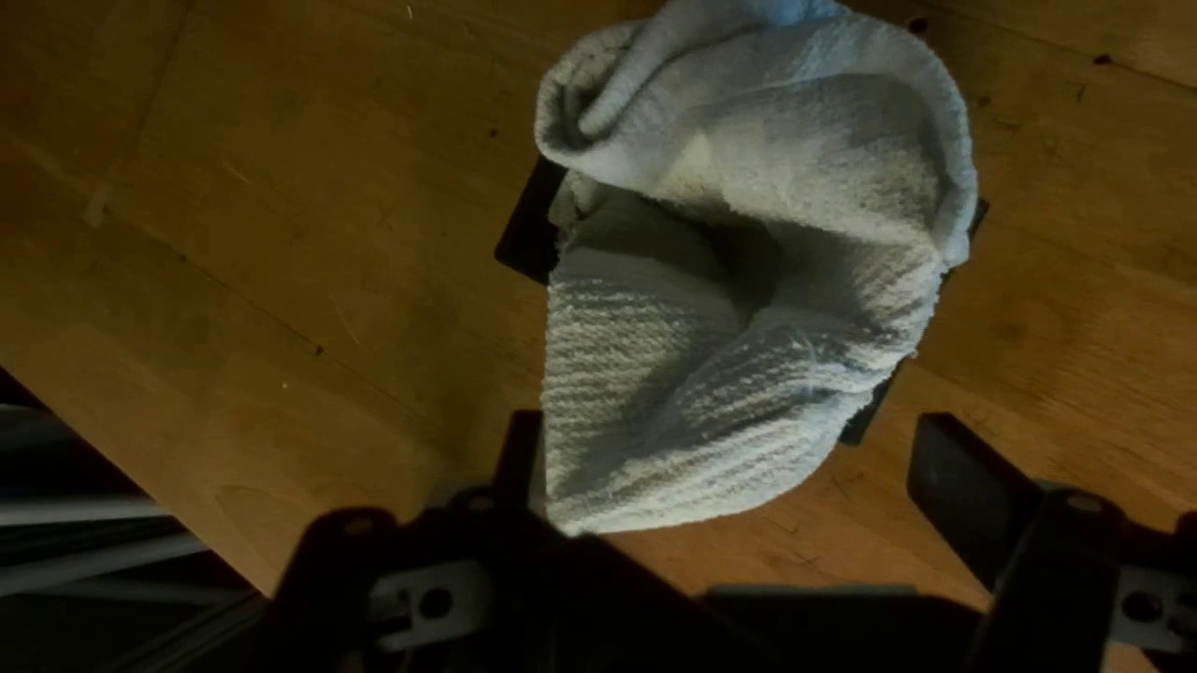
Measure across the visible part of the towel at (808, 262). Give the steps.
Real size ≈ 11.6 cm
Edge pixels: (553, 269), (965, 259)
Size in pixels = √((965 − 553)² + (269 − 259)²) = 412 px
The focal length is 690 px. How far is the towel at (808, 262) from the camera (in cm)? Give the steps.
Depth = focal length × real size ÷ size in pixels = 690 × 11.6 ÷ 412 = 19.4 cm
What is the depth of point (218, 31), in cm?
47.1
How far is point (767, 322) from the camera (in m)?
0.190
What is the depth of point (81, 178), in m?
0.504
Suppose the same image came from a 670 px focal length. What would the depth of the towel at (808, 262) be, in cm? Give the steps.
Depth = focal length × real size ÷ size in pixels = 670 × 11.6 ÷ 412 = 18.9 cm
